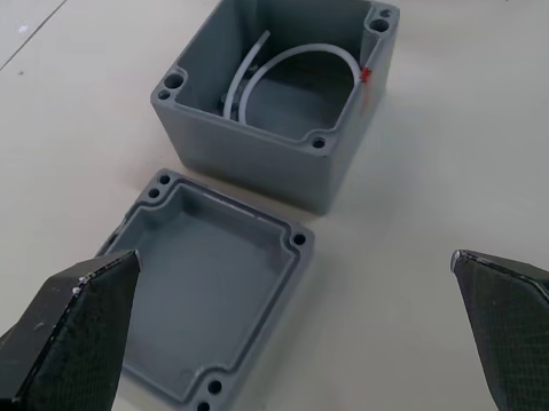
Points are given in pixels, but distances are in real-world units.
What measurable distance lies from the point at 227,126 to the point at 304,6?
2.82 inches

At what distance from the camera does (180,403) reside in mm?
138

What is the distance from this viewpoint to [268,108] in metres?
0.213

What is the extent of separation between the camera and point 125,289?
88mm

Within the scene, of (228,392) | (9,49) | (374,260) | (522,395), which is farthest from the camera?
(9,49)

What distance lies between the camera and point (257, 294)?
16.6 centimetres

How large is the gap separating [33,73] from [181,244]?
0.465 feet

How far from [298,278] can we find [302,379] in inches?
1.36

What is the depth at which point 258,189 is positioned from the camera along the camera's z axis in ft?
0.625

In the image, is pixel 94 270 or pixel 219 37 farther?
pixel 219 37

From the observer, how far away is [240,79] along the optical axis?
0.209m

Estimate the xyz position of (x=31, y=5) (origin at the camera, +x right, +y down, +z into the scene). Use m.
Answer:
(-0.148, -0.122, 0.272)

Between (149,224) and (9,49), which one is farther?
(9,49)

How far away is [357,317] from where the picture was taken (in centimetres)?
16.0

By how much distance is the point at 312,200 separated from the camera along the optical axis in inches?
7.06

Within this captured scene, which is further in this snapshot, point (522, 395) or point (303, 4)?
point (303, 4)

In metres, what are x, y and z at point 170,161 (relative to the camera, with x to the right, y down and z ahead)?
(-0.047, -0.019, 0.203)

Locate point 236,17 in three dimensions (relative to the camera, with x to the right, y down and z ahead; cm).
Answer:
(-1.7, -8.3, 20.2)

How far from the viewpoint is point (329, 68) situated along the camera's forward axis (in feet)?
0.692

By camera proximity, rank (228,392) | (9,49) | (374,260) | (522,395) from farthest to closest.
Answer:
1. (9,49)
2. (374,260)
3. (228,392)
4. (522,395)

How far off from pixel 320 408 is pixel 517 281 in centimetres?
9.0

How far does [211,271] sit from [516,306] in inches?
4.55

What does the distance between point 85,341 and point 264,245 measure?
0.367 feet
